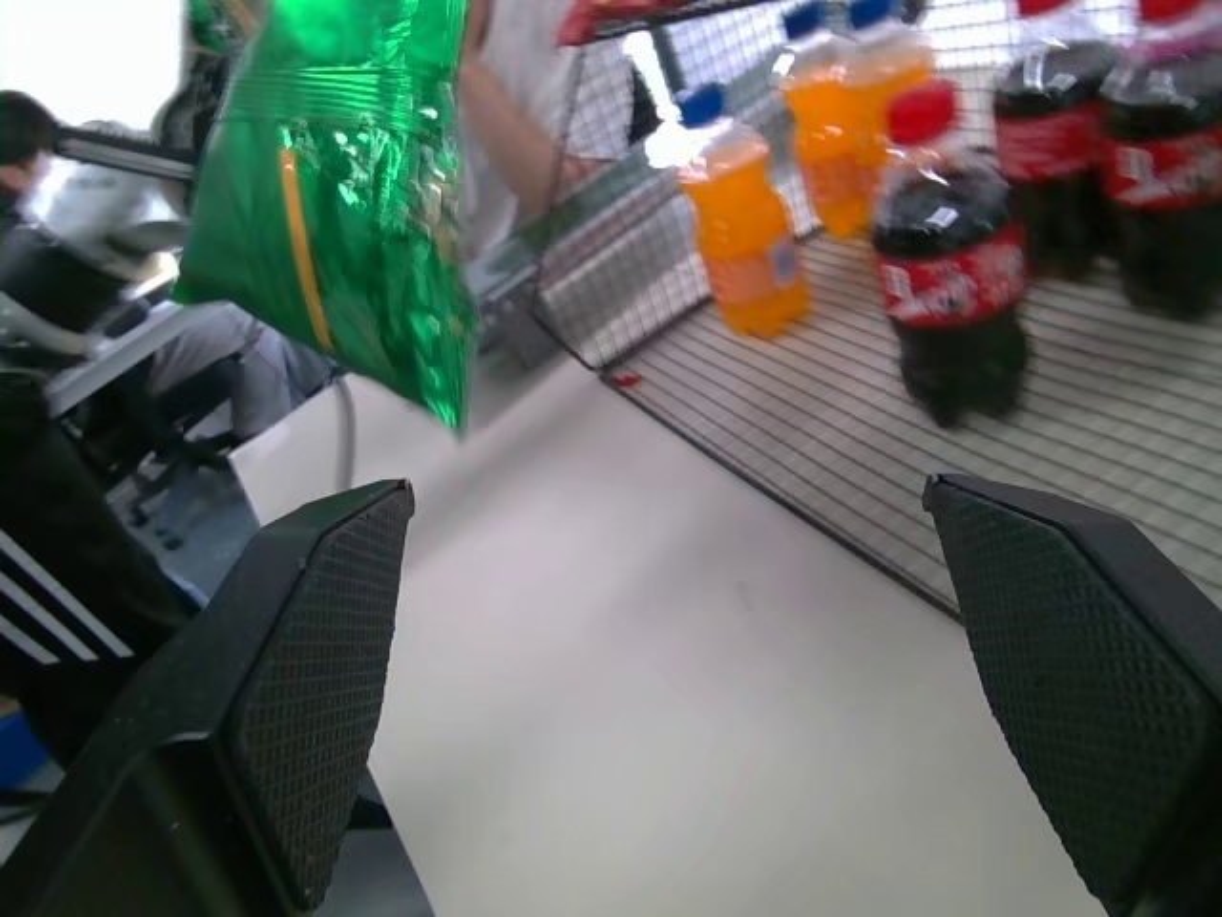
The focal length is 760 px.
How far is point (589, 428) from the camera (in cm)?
51.0
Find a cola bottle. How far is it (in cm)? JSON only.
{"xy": [948, 234], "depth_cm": 31.3}
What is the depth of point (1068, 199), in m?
0.383
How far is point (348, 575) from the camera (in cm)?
7.8
